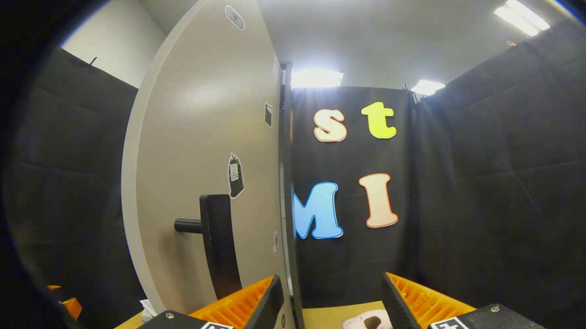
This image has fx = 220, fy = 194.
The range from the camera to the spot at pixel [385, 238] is 83.7 centimetres.
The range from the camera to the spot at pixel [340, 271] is 81.5 centimetres.
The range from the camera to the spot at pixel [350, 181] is 95.7 centimetres.
